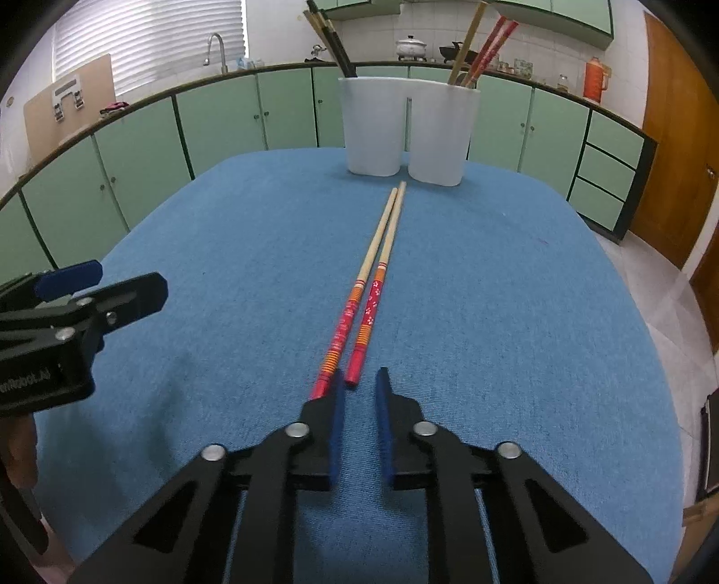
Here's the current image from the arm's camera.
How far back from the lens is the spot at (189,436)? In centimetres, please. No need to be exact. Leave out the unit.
10
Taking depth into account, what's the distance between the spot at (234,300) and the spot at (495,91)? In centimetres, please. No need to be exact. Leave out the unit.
181
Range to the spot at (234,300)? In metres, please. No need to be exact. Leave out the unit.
0.17
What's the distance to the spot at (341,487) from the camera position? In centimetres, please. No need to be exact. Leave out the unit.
9
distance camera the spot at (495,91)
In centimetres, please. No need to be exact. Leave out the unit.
111
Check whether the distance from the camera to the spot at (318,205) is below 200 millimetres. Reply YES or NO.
NO
